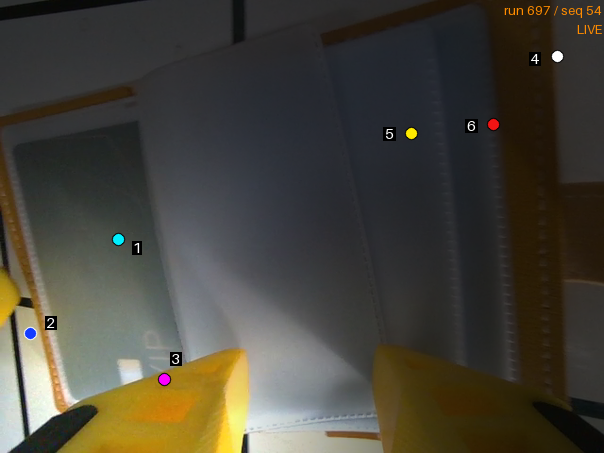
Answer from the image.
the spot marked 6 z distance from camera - 0.076 m
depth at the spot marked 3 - 0.074 m
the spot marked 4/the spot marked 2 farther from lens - The spot marked 2
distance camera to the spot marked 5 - 0.079 m
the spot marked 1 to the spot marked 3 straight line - 0.051 m
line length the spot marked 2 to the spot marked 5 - 0.153 m
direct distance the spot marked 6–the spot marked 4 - 0.019 m
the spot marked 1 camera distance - 0.109 m
